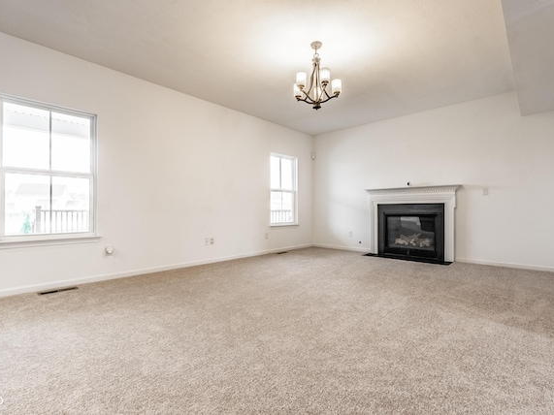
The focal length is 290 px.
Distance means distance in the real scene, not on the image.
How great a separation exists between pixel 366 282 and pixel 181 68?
3.62 m

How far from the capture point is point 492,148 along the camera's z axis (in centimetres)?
449

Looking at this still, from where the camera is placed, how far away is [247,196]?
18.2ft

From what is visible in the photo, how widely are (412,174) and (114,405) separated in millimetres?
5456

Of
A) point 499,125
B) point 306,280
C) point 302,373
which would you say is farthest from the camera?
point 499,125

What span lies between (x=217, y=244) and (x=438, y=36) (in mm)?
4211

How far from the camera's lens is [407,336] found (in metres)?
2.02

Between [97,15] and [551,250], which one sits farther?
[551,250]

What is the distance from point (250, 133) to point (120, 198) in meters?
2.66

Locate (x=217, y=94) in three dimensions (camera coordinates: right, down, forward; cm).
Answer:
(-94, -180, 459)

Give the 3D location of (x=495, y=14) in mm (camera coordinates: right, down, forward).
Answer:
(2022, -1791, 2580)

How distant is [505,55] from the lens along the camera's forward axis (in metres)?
3.27

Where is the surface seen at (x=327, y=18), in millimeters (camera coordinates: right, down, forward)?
(489, -1820, 2743)

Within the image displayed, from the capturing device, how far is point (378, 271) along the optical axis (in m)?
4.09

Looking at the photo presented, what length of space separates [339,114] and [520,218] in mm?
3393

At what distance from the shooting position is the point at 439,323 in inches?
88.5

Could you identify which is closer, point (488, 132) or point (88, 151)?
point (88, 151)

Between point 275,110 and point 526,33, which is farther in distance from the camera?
point 275,110

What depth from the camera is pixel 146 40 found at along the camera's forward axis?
317cm

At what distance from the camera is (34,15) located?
2827 millimetres

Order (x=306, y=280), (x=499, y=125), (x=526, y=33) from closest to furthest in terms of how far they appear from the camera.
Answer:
(x=526, y=33)
(x=306, y=280)
(x=499, y=125)

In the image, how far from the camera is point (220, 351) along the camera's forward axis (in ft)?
6.12

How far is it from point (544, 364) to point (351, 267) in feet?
9.31
